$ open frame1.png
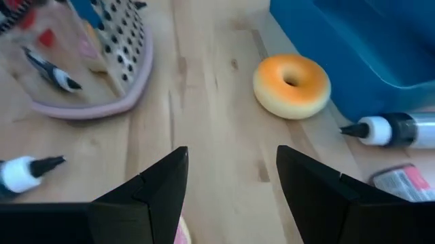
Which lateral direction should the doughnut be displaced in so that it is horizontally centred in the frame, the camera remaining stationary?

left

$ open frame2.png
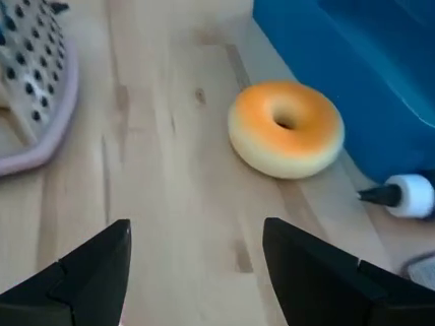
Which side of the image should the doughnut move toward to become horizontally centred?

left

